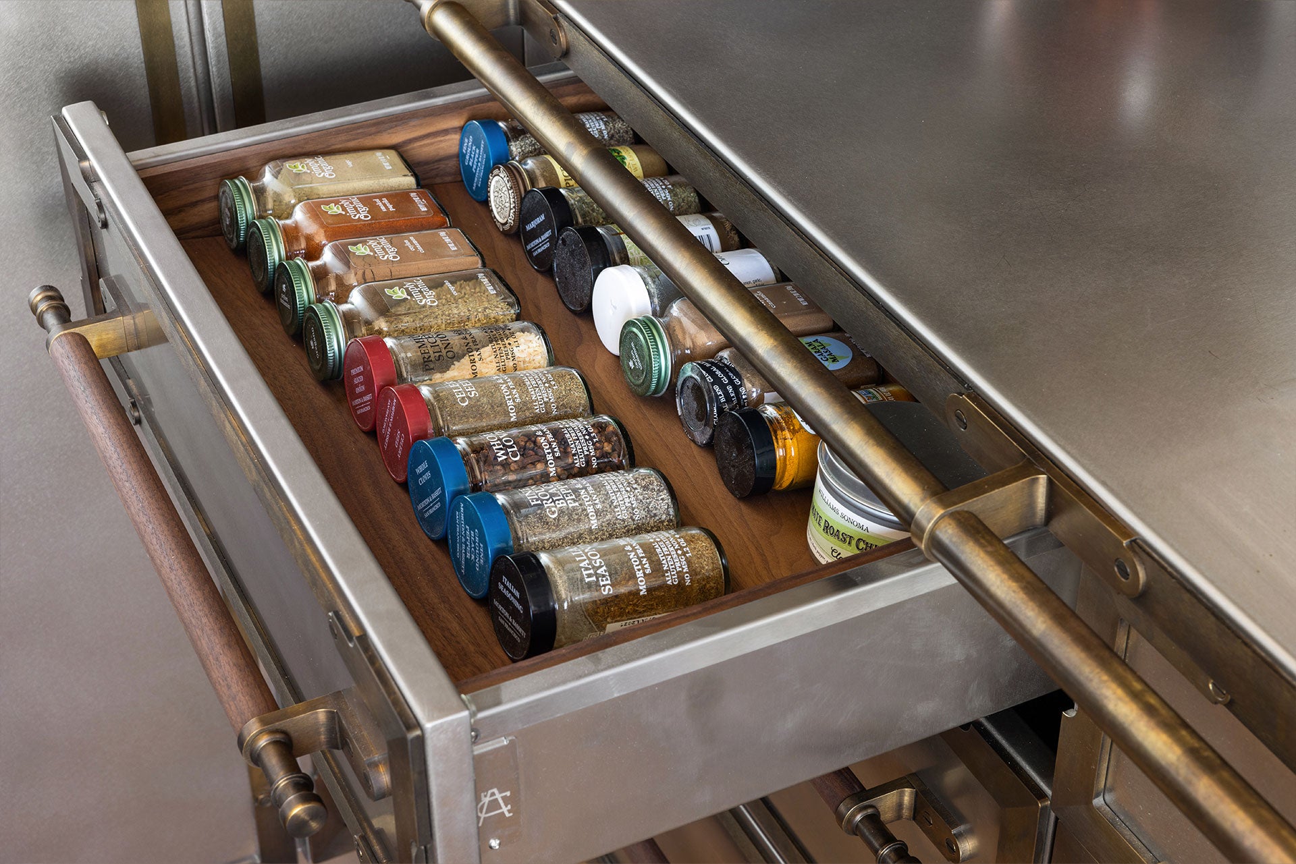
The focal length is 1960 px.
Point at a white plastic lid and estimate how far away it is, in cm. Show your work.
Position in the image: (617, 303)
Opposite edges: (605, 347), (628, 264)
Size in pixels = sqrt((628 - 605)**2 + (347 - 264)**2) = 86 px
Physical size ~ 4.3 cm
Depth = focal length * physical size / size in pixels = 1960 * 4.3 / 86 = 98.0 cm
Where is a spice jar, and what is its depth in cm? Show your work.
Position in the image: (601, 587)
Opposite edges: (490, 613), (726, 558)
Size in pixels = sqrt((726 - 490)**2 + (613 - 558)**2) = 242 px
Physical size ~ 10.4 cm
Depth = focal length * physical size / size in pixels = 1960 * 10.4 / 242 = 84.2 cm
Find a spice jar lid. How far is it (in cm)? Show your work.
Position in the image: (477, 539)
Opposite edges: (474, 597), (480, 492)
Size in pixels = sqrt((480 - 474)**2 + (597 - 492)**2) = 105 px
Physical size ~ 4.6 cm
Depth = focal length * physical size / size in pixels = 1960 * 4.6 / 105 = 85.9 cm
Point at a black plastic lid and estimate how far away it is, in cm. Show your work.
Position in the image: (522, 605)
Opposite edges: (515, 554), (530, 655)
Size in pixels = sqrt((530 - 515)**2 + (655 - 554)**2) = 102 px
Physical size ~ 4.3 cm
Depth = focal length * physical size / size in pixels = 1960 * 4.3 / 102 = 82.6 cm
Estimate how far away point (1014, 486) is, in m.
0.684
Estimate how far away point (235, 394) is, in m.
0.833
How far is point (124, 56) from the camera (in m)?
1.177
